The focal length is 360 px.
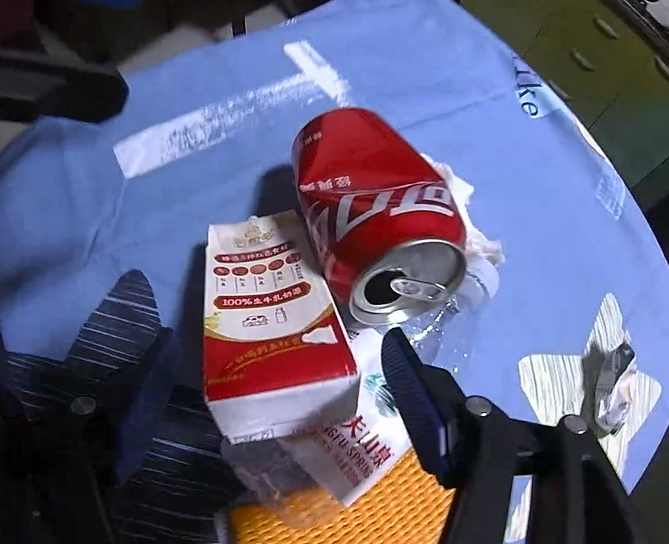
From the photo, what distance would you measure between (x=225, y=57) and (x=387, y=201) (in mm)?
248

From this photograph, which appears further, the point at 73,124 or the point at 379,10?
the point at 379,10

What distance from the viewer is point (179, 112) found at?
0.249m

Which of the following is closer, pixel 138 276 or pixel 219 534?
pixel 219 534

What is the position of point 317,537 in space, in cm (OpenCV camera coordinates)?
(-0.3, 14.0, 15.3)

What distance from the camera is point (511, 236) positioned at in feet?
0.877

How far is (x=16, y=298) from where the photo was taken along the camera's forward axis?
17.4 centimetres

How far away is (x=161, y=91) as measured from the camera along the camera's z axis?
0.254 meters

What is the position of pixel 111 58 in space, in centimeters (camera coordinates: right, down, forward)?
(-91.6, -90.2, 110.9)

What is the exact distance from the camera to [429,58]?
0.331 meters

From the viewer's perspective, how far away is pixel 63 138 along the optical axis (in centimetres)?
22.1

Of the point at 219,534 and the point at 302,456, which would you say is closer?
the point at 302,456

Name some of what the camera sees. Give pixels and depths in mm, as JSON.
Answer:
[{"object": "bottle label", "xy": [361, 458], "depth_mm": 137}, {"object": "milk carton", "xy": [273, 323], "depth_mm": 136}, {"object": "can", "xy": [372, 200], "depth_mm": 146}]

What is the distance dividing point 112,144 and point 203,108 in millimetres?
79

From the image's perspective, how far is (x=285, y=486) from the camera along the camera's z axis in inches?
5.45

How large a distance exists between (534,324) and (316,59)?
0.297 m

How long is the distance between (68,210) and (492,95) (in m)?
0.411

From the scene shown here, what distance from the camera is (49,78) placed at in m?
0.060
